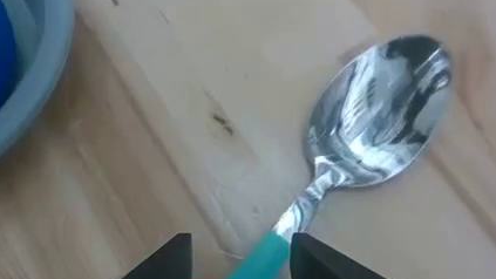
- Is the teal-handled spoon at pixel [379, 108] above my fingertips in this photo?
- Yes.
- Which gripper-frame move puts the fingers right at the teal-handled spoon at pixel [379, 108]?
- 0.052 metres right, 0.032 metres up, 0.041 metres forward.
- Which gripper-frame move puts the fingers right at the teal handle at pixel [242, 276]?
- 0.001 metres right, 0.016 metres down, 0.008 metres forward.
